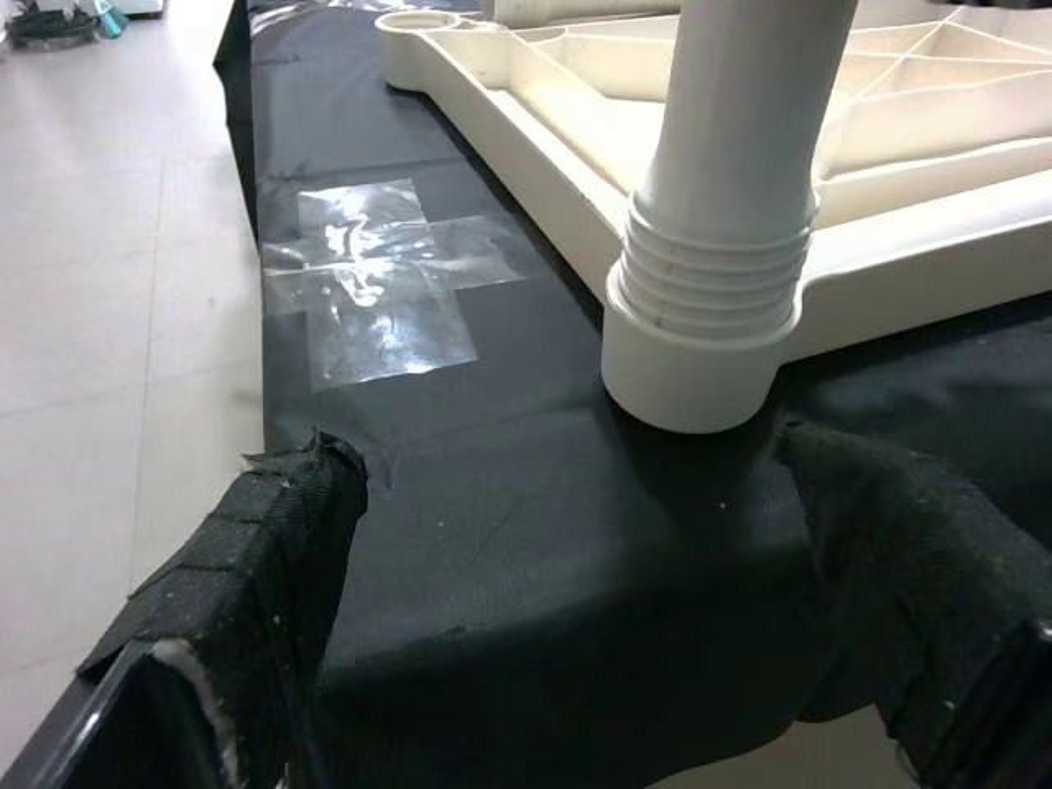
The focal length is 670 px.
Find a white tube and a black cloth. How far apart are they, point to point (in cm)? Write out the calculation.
White tube: at (702, 313), depth ≈ 17.0 cm
Black cloth: at (582, 604), depth ≈ 15.8 cm
Offset across the image ≈ 7.7 cm
Depth offset = 17.0 - 15.8 = 1.2 cm
Total distance = √(offset across the image² + depth offset²) = √(7.7² + 1.2²) = 7.8 cm
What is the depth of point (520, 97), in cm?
39.9
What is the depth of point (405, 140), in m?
0.368
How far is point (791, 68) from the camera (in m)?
0.138
